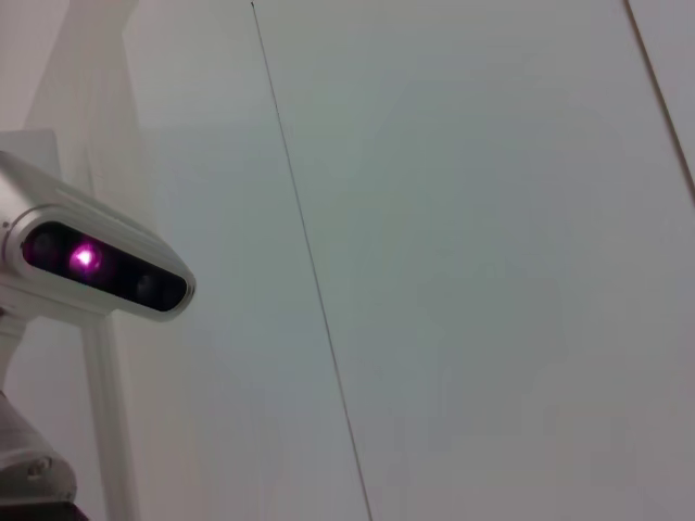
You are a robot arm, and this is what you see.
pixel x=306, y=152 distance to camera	24 inches
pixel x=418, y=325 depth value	20 inches
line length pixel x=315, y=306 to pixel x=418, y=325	5 inches
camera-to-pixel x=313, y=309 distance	24 inches
